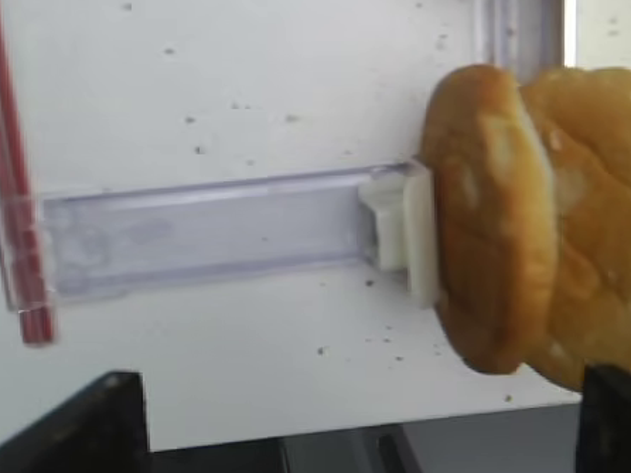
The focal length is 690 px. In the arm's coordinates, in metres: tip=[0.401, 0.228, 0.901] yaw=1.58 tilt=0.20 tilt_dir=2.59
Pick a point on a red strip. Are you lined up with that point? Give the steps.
Red strip: at (23, 269)
Where the gripper would land: (319, 259)
Error right in the picture ≈ -0.103 m
Error up in the picture ≈ -0.001 m
Picture right, in the arm's axes = (cos(yaw), sin(yaw)) = (cos(1.58), sin(1.58)) = (-0.009, 1.000)
Picture up, in the arm's axes = (-sin(yaw), cos(yaw)) = (-1.000, -0.009)
Move = error right · picture right + error up · picture up = -0.103 · (-0.009, 1.000) + (-0.001) · (-1.000, -0.009) = (0.002, -0.103) m
Target = tip + move = (0.401, 0.228) + (0.002, -0.103) = (0.403, 0.125) m
Length of the move = √(0.002² + (-0.103)²) = 0.103 m
Lined up (within 0.02 m)? 0.103 ≥ 0.02, so no
